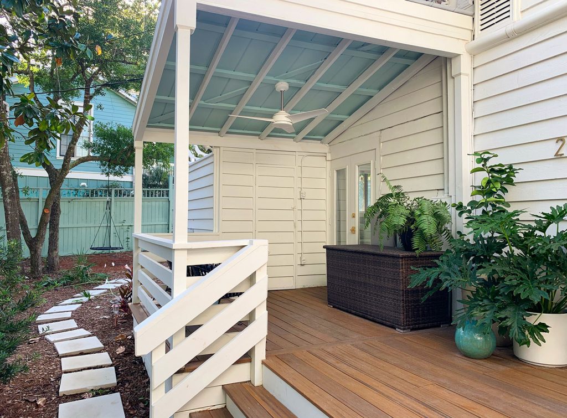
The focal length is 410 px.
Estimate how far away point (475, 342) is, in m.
2.699
